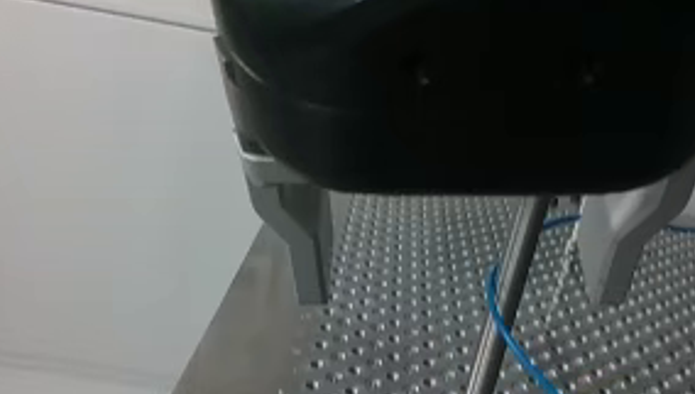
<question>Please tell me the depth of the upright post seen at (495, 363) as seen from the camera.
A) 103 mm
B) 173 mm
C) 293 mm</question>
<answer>C) 293 mm</answer>
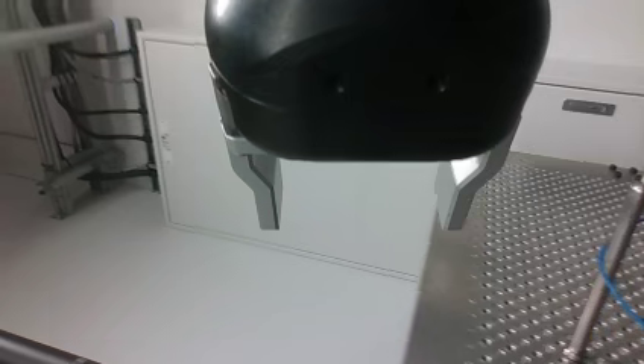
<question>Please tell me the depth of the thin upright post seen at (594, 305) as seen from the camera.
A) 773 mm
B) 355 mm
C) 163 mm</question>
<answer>B) 355 mm</answer>
